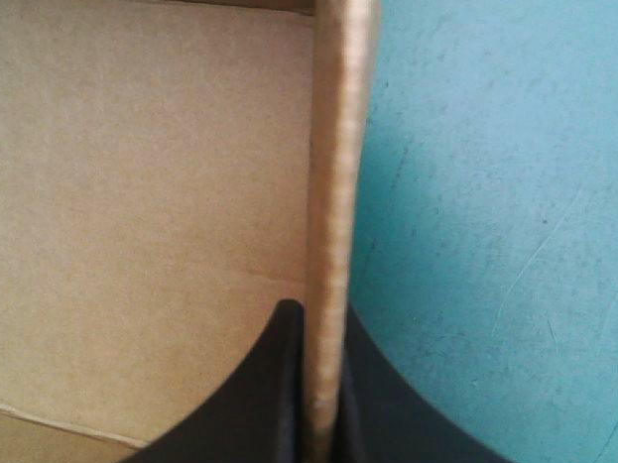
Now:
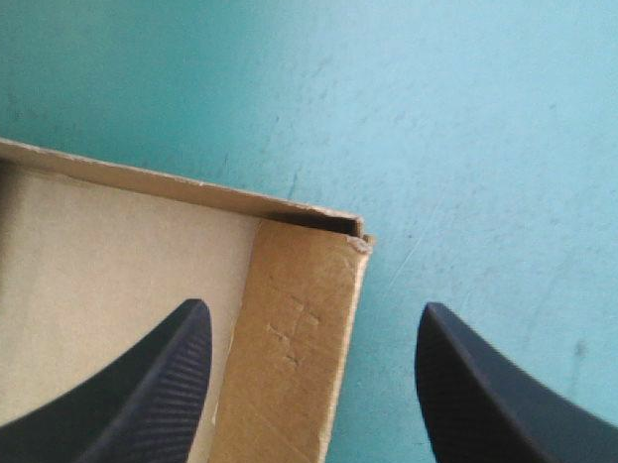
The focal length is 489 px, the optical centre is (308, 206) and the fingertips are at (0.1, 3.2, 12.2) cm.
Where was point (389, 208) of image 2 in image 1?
[519, 188]
